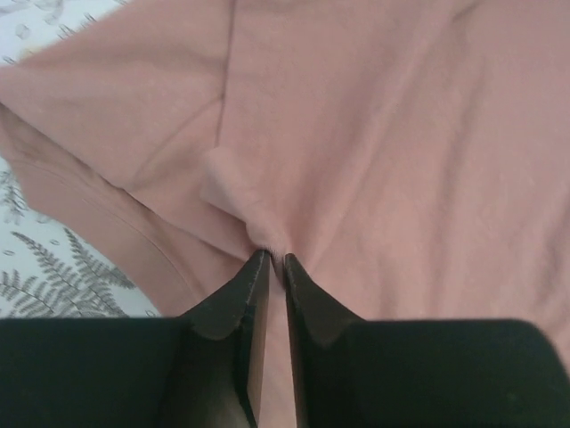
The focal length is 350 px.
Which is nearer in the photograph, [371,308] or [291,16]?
[291,16]

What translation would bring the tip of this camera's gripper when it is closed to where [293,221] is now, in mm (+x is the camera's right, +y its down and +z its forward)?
(10, -16, 38)

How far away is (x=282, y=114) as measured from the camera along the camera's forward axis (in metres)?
0.18

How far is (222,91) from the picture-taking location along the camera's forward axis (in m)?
0.18

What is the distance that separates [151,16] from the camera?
0.17 metres

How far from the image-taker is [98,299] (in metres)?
0.20

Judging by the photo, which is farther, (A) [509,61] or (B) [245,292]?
(A) [509,61]

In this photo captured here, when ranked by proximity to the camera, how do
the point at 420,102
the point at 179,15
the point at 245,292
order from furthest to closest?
the point at 420,102 → the point at 179,15 → the point at 245,292

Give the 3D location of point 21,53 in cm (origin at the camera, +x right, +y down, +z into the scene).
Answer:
(-13.3, -8.5, 18.0)

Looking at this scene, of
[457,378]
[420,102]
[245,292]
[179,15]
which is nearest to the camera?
[457,378]

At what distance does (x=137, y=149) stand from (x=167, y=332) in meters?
0.16

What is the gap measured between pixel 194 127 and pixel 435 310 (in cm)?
17.3

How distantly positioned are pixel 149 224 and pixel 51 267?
62 millimetres

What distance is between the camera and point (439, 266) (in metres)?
0.21

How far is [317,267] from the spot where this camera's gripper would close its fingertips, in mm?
54

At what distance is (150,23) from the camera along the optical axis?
17.0cm

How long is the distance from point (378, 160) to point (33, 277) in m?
0.20

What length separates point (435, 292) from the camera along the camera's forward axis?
8.16 inches

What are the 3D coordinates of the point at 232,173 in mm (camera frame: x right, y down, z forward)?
(-23, -22, 176)

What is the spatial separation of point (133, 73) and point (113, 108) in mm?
20

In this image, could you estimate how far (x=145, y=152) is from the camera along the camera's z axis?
0.18 meters

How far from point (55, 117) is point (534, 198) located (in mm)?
270

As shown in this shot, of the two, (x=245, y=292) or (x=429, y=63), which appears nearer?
(x=245, y=292)

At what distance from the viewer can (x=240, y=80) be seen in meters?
0.18

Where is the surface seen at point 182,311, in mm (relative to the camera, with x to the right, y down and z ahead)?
(-54, 53, 196)

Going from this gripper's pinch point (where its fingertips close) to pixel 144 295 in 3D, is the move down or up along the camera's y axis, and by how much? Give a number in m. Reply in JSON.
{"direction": "down", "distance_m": 0.026}

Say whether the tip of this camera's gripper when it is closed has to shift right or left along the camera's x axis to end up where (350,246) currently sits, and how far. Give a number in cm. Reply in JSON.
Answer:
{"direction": "right", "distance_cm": 4.2}
